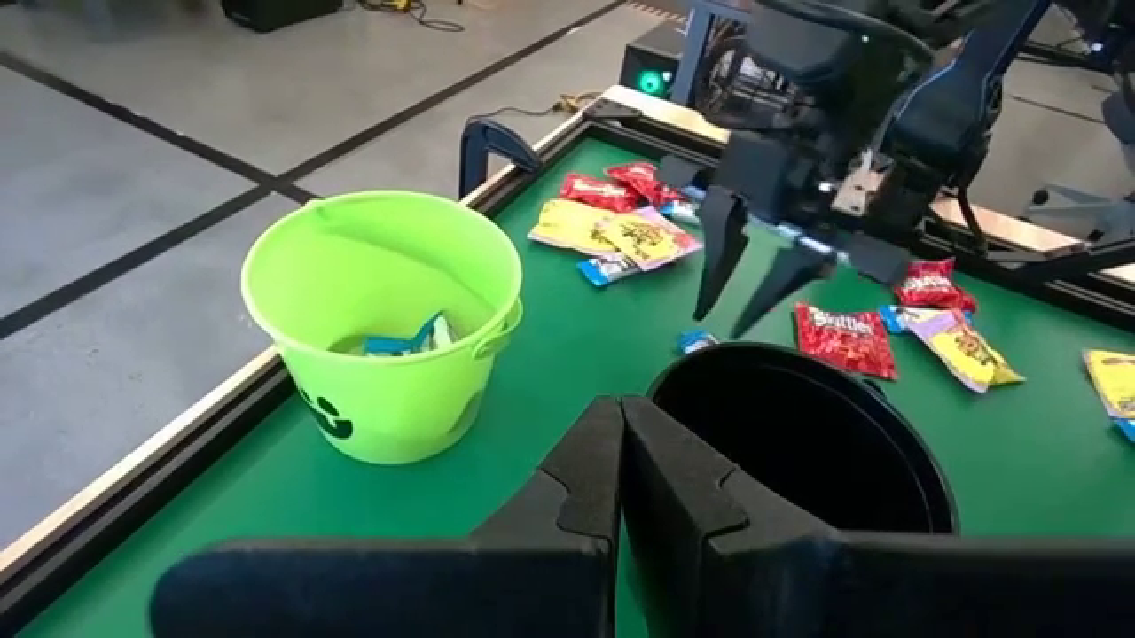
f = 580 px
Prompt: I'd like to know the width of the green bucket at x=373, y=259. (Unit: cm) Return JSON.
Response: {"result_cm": 14.0}

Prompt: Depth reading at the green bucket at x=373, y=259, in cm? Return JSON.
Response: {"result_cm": 38.4}

